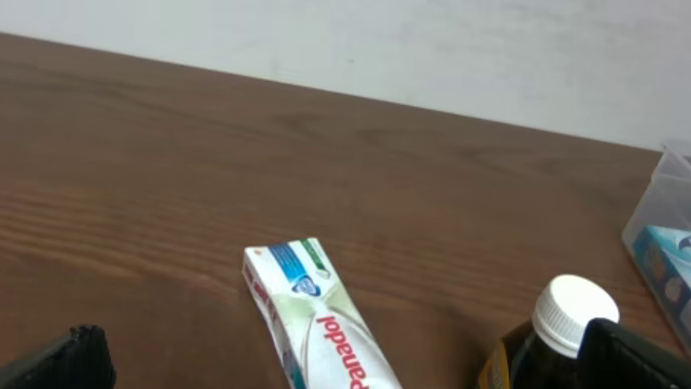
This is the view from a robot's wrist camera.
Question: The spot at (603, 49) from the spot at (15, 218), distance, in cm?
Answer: 61.3 centimeters

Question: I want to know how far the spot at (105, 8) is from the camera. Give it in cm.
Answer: 56.1 centimeters

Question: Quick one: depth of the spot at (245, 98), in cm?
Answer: 56.1 centimeters

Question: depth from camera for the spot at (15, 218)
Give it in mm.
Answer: 342 millimeters

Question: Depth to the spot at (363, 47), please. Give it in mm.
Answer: 582 millimeters

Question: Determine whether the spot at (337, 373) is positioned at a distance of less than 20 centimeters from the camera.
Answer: no

